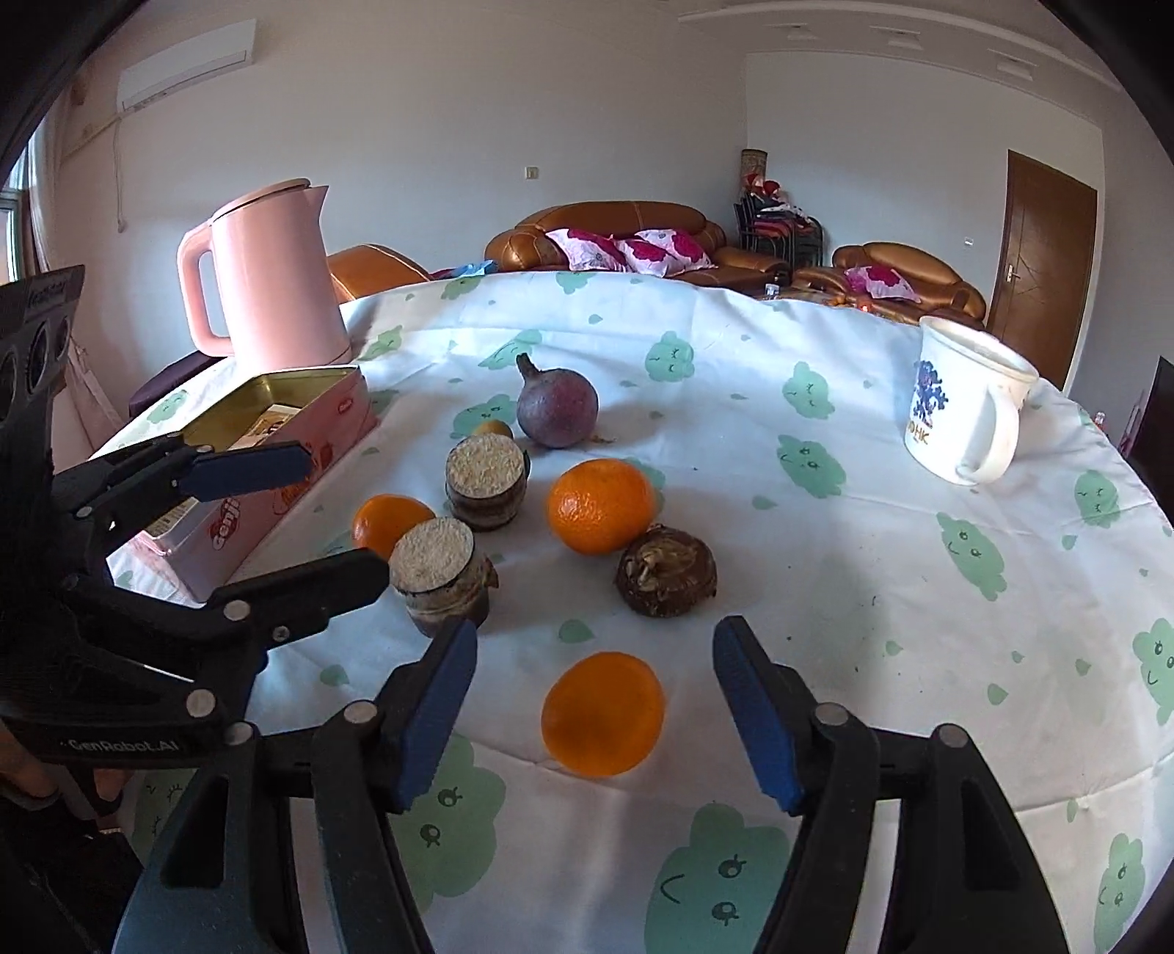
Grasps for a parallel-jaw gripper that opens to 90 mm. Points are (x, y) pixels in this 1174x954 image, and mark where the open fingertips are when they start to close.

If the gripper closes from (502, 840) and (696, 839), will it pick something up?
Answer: No

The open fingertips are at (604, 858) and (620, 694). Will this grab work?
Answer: No

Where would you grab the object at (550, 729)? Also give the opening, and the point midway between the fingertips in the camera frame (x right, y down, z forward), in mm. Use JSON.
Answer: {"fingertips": [[511, 727], [691, 721]], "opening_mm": 59, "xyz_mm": [3, 72, 133]}

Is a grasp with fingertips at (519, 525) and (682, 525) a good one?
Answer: No

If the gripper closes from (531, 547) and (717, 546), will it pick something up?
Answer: Yes

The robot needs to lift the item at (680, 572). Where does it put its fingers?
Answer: [[570, 580], [672, 509]]

